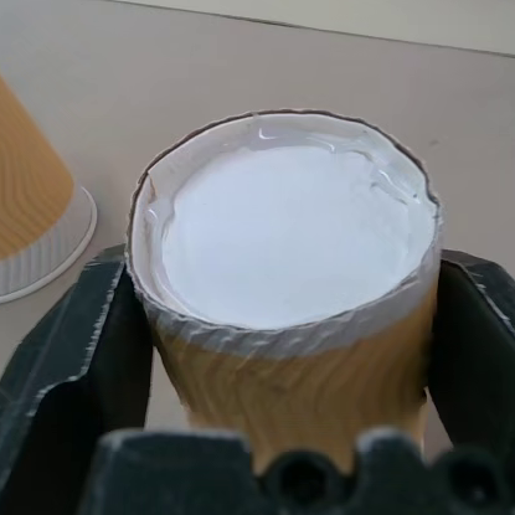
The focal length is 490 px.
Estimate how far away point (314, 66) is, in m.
0.262
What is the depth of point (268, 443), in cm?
7.7
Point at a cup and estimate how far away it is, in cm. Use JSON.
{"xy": [287, 238], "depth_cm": 8.2}
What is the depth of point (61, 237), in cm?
19.6
